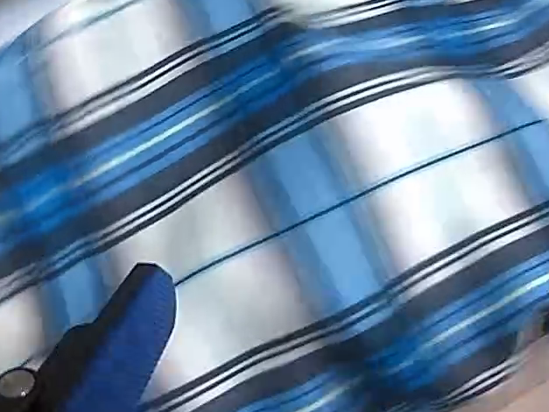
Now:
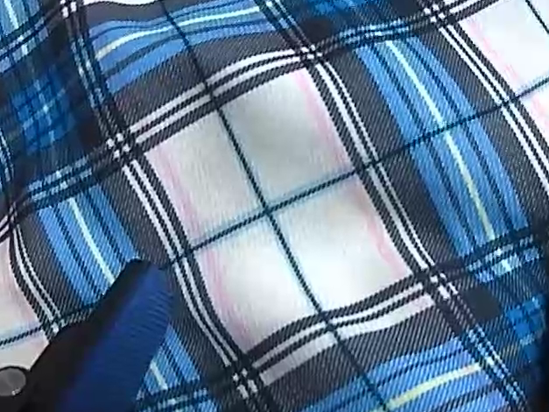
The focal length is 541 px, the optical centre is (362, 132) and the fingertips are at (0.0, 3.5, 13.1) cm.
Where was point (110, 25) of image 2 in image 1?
[307, 35]
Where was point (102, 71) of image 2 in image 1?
[303, 63]
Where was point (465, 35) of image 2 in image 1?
[525, 84]
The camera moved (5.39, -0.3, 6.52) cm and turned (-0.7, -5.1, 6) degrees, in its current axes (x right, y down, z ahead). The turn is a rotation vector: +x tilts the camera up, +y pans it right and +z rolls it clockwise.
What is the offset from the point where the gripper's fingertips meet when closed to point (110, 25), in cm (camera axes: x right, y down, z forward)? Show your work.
Match in image 1: (307, 35)
Lens distortion: too large to triangulate
Depth by eye ≈ 12.1 cm
Right of the camera ≈ -6.2 cm
Down from the camera ≈ -2.6 cm
From the fingertips = (right, down, depth) − fingertips = (-6.2, -2.6, 12.1) − (0.0, 3.5, 13.1) = (-6.2, -6.1, -1.0) cm
Between the fingers? no
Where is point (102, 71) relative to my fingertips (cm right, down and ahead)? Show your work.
Match in image 1: (303, 63)
Lens distortion: too large to triangulate
Depth by eye ≈ 11.6 cm
Right of the camera ≈ -6.1 cm
Down from the camera ≈ -1.4 cm
From the fingertips = (right, down, depth) − fingertips = (-6.1, -1.4, 11.6) − (0.0, 3.5, 13.1) = (-6.1, -4.9, -1.5) cm
Between the fingers? no
